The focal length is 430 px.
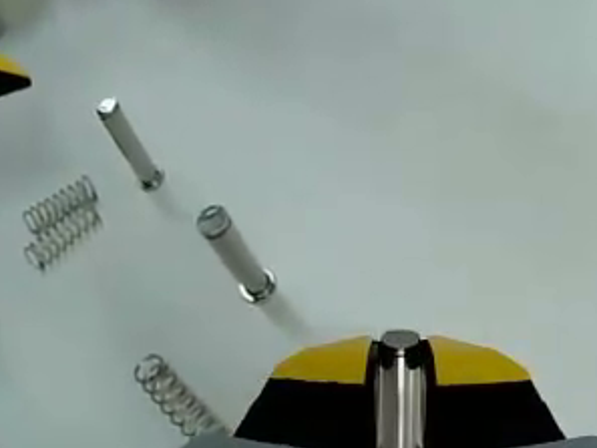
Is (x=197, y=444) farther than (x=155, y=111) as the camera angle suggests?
No

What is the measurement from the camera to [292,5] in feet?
1.036

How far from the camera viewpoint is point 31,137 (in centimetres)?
28.7

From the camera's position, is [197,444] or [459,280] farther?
[459,280]

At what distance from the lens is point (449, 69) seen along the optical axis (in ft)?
0.804

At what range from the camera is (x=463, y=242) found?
0.598 feet

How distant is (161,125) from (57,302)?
0.128 m

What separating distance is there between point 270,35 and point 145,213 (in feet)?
0.536

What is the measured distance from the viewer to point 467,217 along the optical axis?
18.8 cm

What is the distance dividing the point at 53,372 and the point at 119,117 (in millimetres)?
133

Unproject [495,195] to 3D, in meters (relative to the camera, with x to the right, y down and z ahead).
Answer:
(0.095, -0.012, 0.191)

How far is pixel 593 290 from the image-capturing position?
155 millimetres

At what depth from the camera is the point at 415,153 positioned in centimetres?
21.4

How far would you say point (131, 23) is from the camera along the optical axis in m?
0.351

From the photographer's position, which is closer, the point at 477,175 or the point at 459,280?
the point at 459,280

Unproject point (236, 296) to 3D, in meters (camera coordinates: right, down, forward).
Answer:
(-0.029, 0.033, 0.190)

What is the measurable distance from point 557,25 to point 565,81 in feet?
0.241

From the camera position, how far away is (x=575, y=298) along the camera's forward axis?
6.13 inches

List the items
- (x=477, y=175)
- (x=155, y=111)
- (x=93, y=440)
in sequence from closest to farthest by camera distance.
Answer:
(x=93, y=440) → (x=477, y=175) → (x=155, y=111)

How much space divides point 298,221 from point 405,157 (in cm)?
6.5

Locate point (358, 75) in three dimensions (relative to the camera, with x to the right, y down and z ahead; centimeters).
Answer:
(3.6, -9.3, 25.4)

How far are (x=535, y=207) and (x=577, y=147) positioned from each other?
0.053m

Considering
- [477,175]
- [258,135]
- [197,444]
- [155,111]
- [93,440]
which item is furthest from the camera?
[155,111]
